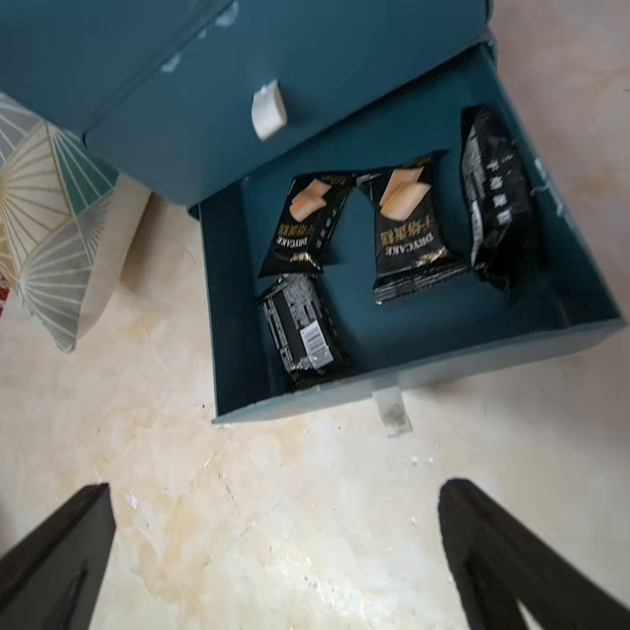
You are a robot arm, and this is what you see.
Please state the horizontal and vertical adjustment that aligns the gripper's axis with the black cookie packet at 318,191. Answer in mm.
right 32mm and up 46mm
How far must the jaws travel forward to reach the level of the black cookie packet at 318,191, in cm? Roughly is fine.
20cm
